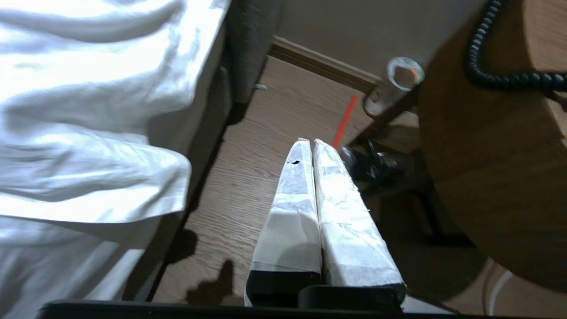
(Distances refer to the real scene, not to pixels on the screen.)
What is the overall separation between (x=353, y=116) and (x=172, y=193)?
83.2 cm

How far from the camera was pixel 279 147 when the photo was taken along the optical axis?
3.017 feet

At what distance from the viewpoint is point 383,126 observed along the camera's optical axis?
30.61 inches

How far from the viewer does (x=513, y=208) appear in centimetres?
28.7

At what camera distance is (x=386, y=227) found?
87.9cm

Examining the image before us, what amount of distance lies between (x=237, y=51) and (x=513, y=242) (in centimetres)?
48.6

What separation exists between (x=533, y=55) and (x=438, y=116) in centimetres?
11.6

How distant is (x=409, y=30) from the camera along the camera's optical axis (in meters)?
0.699

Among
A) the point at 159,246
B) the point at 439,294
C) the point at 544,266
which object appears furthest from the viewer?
the point at 439,294

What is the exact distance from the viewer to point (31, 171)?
7.34 inches

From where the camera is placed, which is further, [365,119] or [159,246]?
[365,119]

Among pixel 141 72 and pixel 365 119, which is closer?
pixel 141 72

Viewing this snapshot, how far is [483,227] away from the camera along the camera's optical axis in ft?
1.094

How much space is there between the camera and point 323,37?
0.818 m

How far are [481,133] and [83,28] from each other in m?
0.362

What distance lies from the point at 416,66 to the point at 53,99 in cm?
82.5

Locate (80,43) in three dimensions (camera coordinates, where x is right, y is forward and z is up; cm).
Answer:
(-14.5, 20.5, 8.6)

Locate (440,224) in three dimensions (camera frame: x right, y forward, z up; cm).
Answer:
(49.1, 89.3, -19.1)

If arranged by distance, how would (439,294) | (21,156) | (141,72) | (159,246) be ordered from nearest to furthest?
(21,156)
(141,72)
(159,246)
(439,294)

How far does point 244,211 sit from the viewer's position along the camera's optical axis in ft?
2.782

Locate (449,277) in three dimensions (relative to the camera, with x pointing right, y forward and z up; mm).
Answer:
(500, 862, -343)

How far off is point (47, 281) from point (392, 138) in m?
0.933

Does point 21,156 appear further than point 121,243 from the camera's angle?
No
